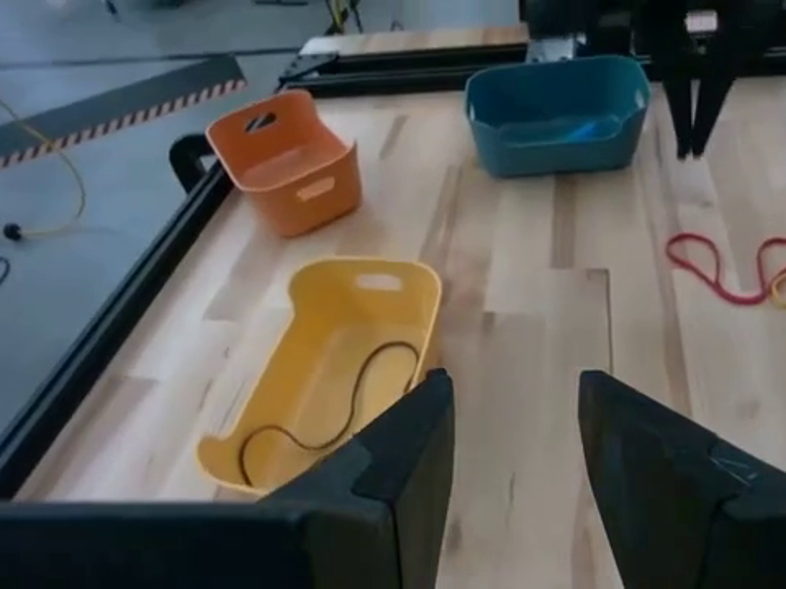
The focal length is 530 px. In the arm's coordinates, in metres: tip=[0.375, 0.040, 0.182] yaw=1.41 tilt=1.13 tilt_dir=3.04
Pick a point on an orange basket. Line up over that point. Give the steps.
Orange basket: at (318, 195)
Going straight down, the gripper lands: below the image
Error right in the image ≈ -0.153 m
Error up in the image ≈ 0.303 m
Image right, in the arm's axes = (cos(yaw), sin(yaw)) = (cos(1.41), sin(1.41)) = (0.160, 0.987)
Image up, in the arm's axes = (-sin(yaw), cos(yaw)) = (-0.987, 0.160)
Move = error right × image right + error up × image up = -0.153 × (0.160, 0.987) + 0.303 × (-0.987, 0.160) = (-0.324, -0.103) m
Goal = tip + move = (0.375, 0.040) + (-0.324, -0.103) = (0.051, -0.063) m
Distance to move = √((-0.324)² + (-0.103)²) = 0.340 m
Already lined up (within 0.02 m)? 0.340 ≥ 0.02, so no
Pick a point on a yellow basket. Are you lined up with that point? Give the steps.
Yellow basket: at (364, 301)
Going straight down, the gripper lands: below the image
Error right in the image ≈ -0.102 m
Error up in the image ≈ 0.190 m
Image right, in the arm's axes = (cos(yaw), sin(yaw)) = (cos(1.41), sin(1.41)) = (0.160, 0.987)
Image up, in the arm's axes = (-sin(yaw), cos(yaw)) = (-0.987, 0.160)
Move = error right × image right + error up × image up = -0.102 × (0.160, 0.987) + 0.190 × (-0.987, 0.160) = (-0.204, -0.070) m
Goal = tip + move = (0.375, 0.040) + (-0.204, -0.070) = (0.171, -0.030) m
Distance to move = √((-0.204)² + (-0.070)²) = 0.216 m
Lined up (within 0.02 m)? 0.216 ≥ 0.02, so no
